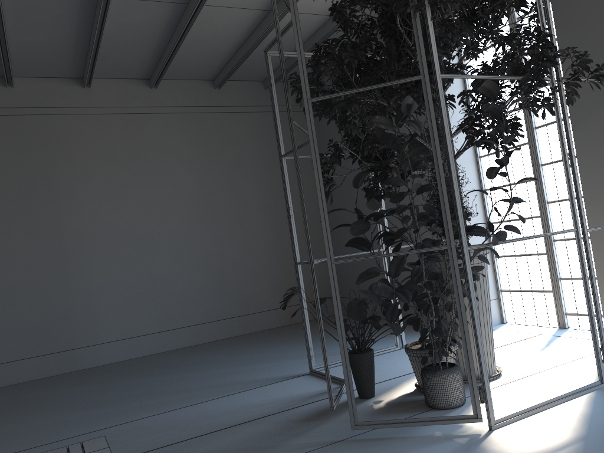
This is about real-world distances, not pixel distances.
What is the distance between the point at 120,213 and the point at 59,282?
1.33 meters

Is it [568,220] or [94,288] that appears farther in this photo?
[94,288]

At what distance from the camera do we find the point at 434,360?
3.87 meters

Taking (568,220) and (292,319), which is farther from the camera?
(292,319)

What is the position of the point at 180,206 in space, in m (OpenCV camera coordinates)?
(-1.95, -0.33, 8.43)

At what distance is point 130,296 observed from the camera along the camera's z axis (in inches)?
313

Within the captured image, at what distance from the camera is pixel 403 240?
13.7 ft

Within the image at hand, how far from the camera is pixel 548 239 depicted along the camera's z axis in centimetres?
579

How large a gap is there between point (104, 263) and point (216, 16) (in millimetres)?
3919

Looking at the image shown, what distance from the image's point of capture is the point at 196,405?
15.7ft

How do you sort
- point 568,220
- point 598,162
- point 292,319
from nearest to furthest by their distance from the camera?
point 598,162, point 568,220, point 292,319

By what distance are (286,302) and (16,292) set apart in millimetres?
5012

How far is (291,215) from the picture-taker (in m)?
5.47

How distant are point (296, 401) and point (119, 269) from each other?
4.50 metres

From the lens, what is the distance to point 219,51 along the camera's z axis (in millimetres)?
7692

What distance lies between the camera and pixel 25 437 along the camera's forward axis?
456 cm

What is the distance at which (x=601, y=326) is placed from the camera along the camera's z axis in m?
3.78

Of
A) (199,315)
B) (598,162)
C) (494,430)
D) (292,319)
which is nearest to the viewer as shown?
(494,430)

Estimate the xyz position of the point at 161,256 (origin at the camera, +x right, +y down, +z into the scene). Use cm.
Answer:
(-220, 48, 823)

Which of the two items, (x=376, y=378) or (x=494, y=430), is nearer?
(x=494, y=430)

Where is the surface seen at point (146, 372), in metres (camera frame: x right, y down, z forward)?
(-1.98, 1.86, 6.67)

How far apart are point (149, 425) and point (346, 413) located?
1.68 meters

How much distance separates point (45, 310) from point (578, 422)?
682 cm
